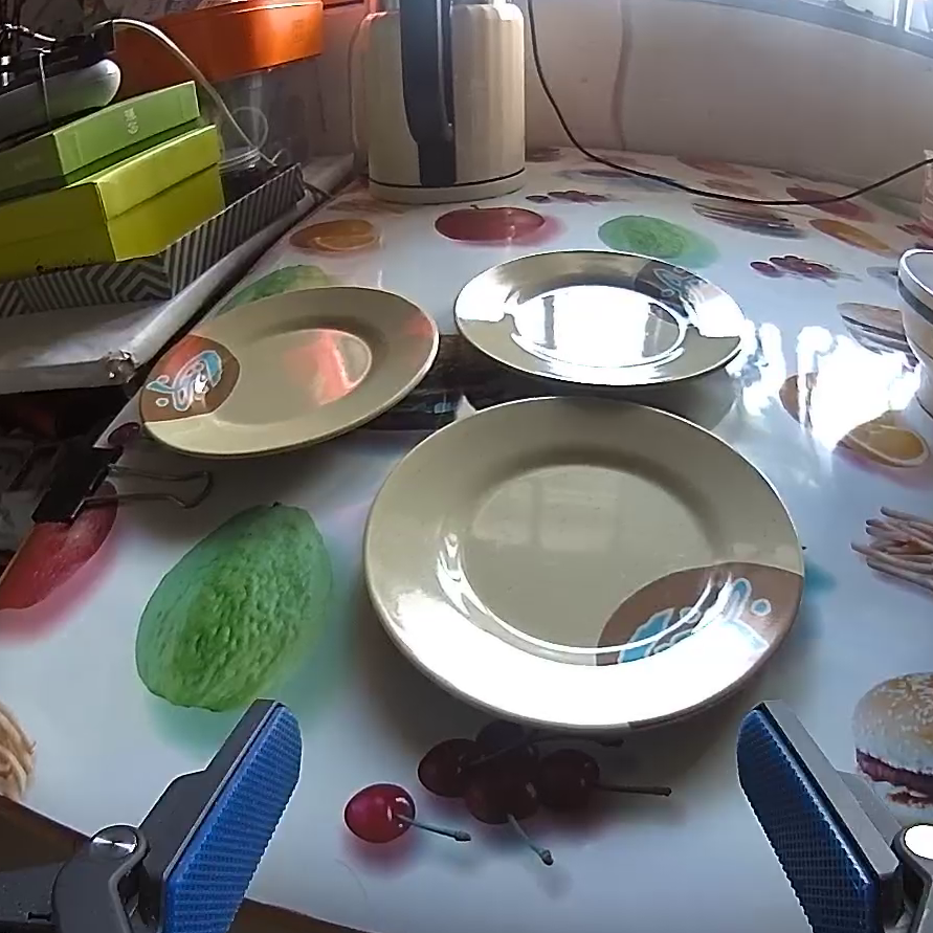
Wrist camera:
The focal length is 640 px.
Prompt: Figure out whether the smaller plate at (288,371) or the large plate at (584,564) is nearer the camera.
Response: The nearer one is the large plate.

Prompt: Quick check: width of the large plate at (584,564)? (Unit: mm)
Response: Probably around 145 mm.

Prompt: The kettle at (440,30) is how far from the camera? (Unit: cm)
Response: Maybe 34.0 cm.

